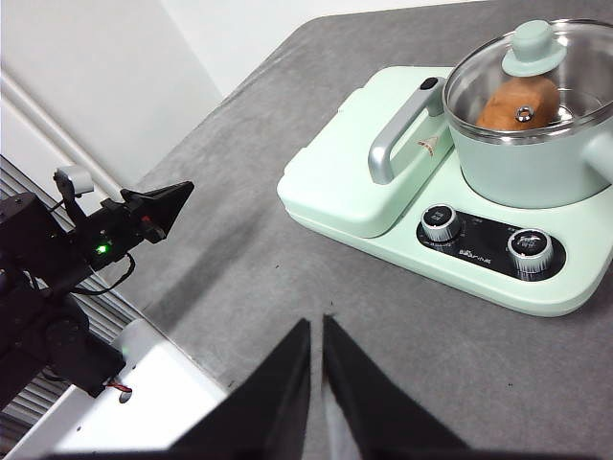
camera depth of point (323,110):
0.768 metres
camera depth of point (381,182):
0.448 metres
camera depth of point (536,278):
0.350 metres
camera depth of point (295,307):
0.512 metres
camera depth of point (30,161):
1.288 metres
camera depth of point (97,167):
1.424 metres
